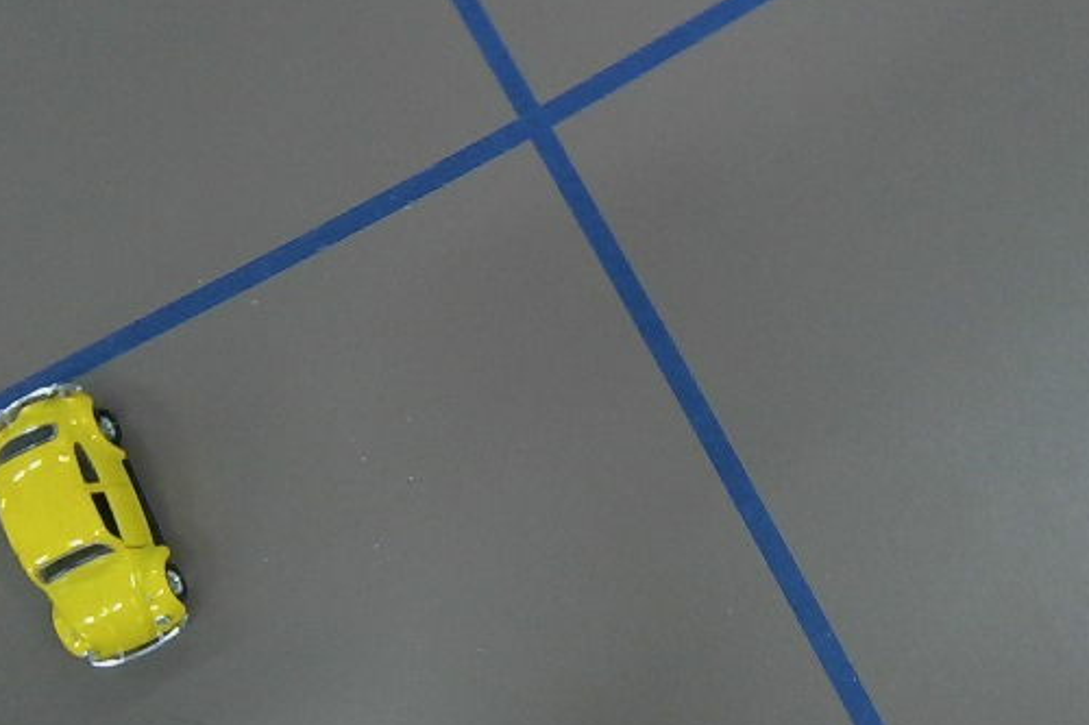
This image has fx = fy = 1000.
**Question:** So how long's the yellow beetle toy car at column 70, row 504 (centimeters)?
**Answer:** 11.3 cm

